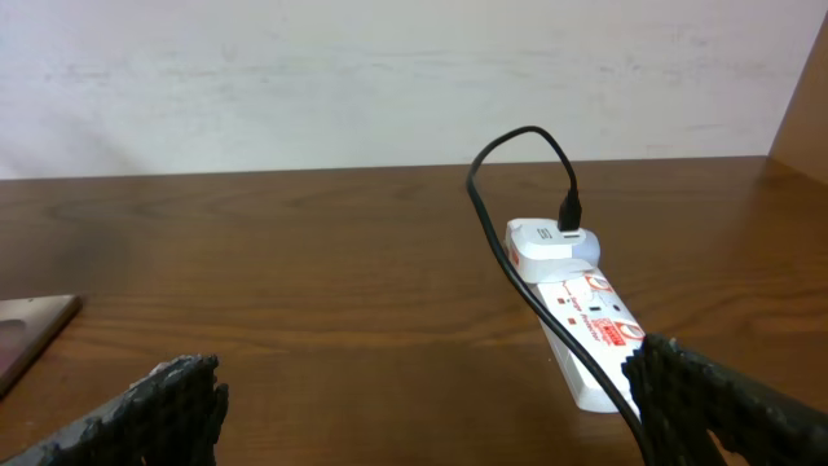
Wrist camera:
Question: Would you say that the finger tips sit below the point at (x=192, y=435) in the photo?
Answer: No

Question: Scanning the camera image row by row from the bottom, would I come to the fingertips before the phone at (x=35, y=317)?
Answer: Yes

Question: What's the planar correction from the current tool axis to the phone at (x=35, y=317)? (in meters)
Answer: Left by 0.311 m, down by 0.137 m

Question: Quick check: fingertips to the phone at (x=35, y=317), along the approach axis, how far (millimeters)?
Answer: 209 mm

